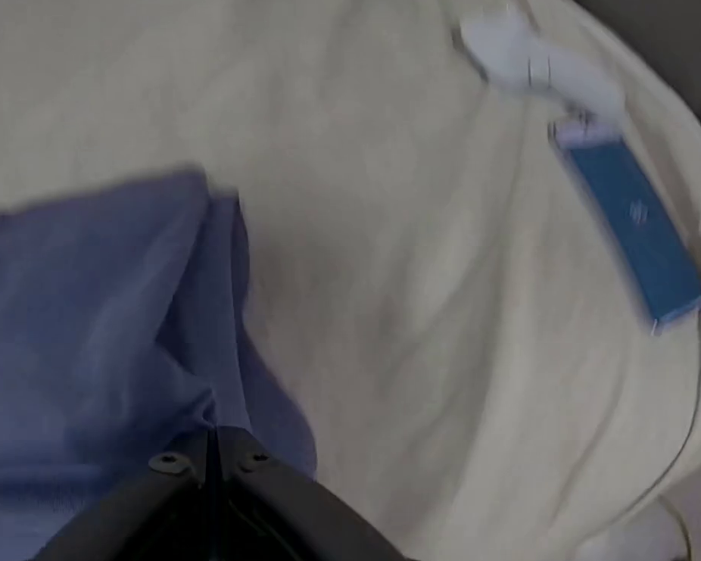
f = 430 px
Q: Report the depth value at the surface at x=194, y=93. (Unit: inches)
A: approx. 9.1 inches
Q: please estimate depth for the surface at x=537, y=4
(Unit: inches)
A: approx. 12.8 inches
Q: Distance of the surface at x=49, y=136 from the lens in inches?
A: approx. 7.9 inches
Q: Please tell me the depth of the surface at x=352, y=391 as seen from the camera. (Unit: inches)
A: approx. 7.1 inches
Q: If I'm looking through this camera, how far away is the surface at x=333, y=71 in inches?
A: approx. 10.1 inches
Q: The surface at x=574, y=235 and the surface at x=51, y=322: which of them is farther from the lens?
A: the surface at x=574, y=235
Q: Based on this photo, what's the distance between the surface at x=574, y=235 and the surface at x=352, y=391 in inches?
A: approx. 6.4 inches
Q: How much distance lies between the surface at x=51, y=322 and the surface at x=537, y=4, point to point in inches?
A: approx. 17.5 inches
